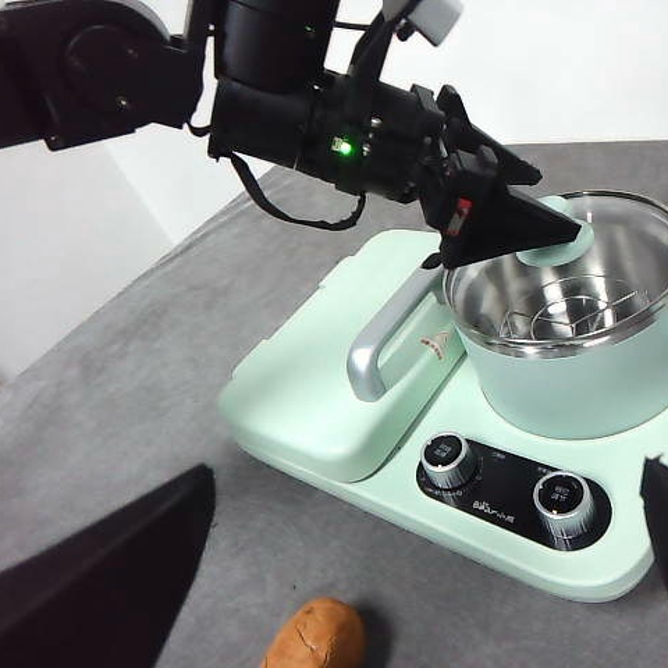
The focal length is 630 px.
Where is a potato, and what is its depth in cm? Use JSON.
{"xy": [322, 636], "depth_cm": 37.6}
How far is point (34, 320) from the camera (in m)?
1.38
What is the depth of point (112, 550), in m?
0.09
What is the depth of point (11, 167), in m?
1.28
